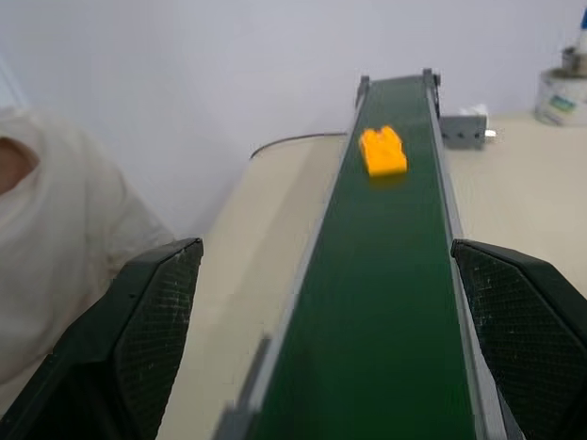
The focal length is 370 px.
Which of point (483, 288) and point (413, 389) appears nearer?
point (483, 288)

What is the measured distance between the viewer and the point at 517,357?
74mm

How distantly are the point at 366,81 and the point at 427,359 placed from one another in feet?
1.70

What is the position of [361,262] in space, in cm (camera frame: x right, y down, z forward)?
(4.0, 2.5, 21.9)

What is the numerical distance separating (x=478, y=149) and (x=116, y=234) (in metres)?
0.56

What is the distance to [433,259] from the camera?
21.0 centimetres

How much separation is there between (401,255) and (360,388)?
3.53 inches

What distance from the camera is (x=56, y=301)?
0.51 metres

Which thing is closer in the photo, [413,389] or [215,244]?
[413,389]

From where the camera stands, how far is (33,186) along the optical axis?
0.47 meters

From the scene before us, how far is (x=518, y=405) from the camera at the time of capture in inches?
2.91

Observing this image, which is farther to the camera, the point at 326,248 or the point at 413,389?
the point at 326,248

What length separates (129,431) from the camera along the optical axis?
2.44 inches

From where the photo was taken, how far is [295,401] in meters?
0.15

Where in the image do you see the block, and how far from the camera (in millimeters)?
(383, 151), 319 millimeters

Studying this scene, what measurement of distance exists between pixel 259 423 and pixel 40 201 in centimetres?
47.0

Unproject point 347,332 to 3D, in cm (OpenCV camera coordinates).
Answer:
(2.6, 5.4, 17.7)

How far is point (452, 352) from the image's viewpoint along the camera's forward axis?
15.5cm
